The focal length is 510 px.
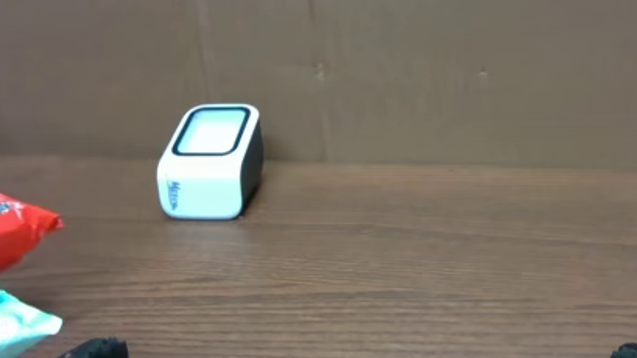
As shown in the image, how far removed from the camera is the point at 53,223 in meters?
0.36

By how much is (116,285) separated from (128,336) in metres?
0.08

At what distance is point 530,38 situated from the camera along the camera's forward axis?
21.03 inches

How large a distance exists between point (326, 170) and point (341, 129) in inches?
2.15

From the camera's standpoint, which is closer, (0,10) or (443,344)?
(443,344)

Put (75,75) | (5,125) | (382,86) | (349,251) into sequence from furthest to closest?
1. (5,125)
2. (75,75)
3. (382,86)
4. (349,251)

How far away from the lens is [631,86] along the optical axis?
1.724 feet

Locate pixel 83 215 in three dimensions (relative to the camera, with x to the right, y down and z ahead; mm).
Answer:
(-256, 40, 580)

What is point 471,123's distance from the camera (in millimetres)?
591

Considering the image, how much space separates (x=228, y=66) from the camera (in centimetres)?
64.5

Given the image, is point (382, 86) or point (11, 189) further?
point (11, 189)

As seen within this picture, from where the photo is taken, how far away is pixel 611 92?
0.53m

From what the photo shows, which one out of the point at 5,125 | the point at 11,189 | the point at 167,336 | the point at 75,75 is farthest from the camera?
the point at 5,125

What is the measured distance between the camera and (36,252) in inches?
20.20

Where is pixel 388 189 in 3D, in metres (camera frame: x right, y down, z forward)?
(0.081, 0.012, 0.574)

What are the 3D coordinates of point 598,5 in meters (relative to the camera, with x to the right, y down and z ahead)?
(0.294, -0.182, 0.502)

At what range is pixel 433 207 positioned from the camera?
0.53 m

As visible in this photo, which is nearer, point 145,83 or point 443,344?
point 443,344

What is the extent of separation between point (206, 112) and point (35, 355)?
302 millimetres

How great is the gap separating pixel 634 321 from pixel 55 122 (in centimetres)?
74.8

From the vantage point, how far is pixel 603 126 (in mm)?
551

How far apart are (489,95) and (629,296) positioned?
279 mm

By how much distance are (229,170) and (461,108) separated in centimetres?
27.7
